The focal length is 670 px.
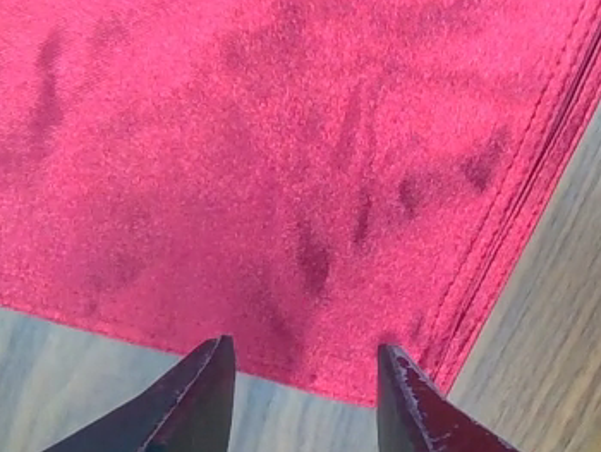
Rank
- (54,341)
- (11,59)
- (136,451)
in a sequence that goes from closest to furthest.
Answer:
(136,451) → (11,59) → (54,341)

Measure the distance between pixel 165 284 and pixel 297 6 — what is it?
8.3 centimetres

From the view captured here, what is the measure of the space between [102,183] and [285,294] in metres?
0.059

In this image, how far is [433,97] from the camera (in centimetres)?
18.0

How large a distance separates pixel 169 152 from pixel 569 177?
0.370 ft

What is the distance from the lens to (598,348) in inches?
8.15

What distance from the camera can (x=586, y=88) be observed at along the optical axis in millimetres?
182

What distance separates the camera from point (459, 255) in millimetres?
194

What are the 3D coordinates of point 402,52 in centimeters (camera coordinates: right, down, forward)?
(2.7, -4.6, 17.6)

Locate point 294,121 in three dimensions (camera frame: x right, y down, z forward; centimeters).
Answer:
(-0.1, -2.8, 18.0)

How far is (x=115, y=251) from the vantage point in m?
0.187

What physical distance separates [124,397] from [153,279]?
0.040 meters

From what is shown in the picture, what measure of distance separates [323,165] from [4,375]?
11.1 cm

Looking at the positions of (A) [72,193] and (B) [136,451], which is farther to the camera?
(A) [72,193]

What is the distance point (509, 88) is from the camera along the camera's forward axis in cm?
18.0

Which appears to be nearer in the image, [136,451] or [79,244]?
[136,451]

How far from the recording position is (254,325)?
7.73 inches

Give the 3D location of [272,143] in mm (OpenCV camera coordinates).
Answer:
(-7, -22, 181)

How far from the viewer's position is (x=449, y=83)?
0.179m

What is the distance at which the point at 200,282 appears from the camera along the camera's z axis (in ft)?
0.628

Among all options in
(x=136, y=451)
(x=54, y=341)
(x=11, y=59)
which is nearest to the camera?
(x=136, y=451)

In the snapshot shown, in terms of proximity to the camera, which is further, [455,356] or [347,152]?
[455,356]

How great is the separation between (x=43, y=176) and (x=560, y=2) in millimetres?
144
